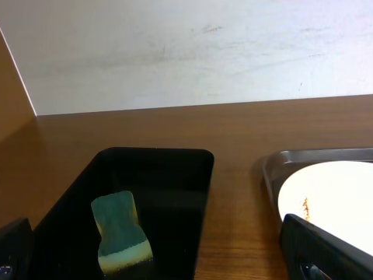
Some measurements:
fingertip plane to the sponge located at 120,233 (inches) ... 5
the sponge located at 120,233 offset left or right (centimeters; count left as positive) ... 4
